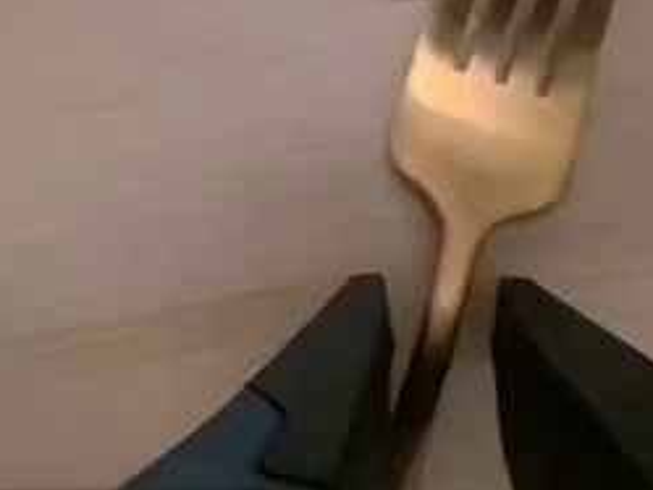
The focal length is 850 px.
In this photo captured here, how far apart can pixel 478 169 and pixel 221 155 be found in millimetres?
32

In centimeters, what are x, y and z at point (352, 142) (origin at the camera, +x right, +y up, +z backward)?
(0.3, 1.3, -10.7)

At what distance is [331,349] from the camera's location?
81 mm

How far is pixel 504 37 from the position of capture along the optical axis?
105 millimetres

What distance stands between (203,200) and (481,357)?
0.040m

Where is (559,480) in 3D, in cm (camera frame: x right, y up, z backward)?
(2.1, -2.1, -7.7)

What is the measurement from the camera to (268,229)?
0.107m

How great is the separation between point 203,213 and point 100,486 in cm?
3.5

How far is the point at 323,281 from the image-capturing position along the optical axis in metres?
0.107

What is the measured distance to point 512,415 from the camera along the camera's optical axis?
9.2cm

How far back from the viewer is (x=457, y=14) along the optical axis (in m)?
0.105

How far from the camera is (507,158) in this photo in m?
0.104

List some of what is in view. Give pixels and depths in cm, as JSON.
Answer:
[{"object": "gold fork", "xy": [515, 93], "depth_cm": 10.5}]

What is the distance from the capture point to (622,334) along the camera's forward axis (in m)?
0.108

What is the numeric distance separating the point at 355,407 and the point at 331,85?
50 millimetres
